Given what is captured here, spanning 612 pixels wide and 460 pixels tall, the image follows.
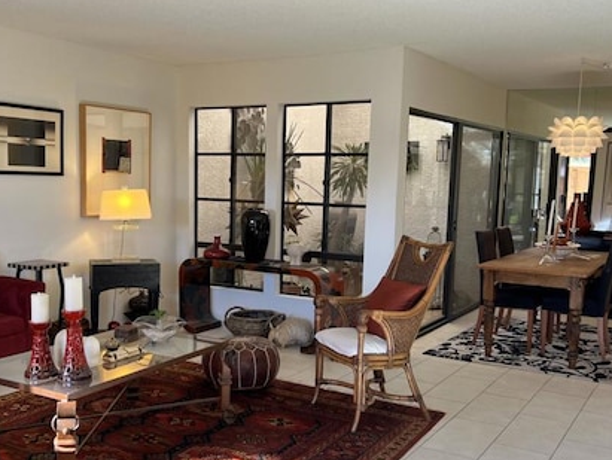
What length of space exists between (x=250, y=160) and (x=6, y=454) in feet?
12.3

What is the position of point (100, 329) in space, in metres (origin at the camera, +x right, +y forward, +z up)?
(-1.75, 5.87, -0.85)

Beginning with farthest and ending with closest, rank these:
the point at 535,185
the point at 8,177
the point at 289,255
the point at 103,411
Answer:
the point at 535,185, the point at 289,255, the point at 8,177, the point at 103,411

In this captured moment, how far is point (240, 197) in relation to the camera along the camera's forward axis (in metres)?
6.57

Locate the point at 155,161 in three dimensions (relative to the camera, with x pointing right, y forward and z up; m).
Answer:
(-1.40, 6.54, 0.64)

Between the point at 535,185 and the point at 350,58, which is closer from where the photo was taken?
the point at 350,58

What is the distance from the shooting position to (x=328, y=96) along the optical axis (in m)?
5.97

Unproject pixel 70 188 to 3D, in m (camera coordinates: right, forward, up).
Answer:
(-1.91, 5.65, 0.34)

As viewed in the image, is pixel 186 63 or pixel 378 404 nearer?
pixel 378 404

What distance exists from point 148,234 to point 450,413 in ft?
11.2

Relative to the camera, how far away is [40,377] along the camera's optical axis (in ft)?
10.1

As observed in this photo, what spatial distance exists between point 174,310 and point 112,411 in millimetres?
2889

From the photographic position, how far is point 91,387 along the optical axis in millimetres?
3043

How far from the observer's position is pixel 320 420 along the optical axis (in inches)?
159

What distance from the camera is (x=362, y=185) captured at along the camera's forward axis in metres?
5.95

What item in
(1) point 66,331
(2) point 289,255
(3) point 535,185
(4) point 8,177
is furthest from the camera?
(3) point 535,185

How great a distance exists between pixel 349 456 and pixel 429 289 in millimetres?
1126

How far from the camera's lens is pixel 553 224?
740cm

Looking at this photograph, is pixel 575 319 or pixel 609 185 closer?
pixel 575 319

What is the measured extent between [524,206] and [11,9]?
6276 millimetres

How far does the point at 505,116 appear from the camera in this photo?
8.08m

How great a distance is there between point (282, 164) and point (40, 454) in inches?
140

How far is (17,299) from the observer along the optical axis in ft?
15.2
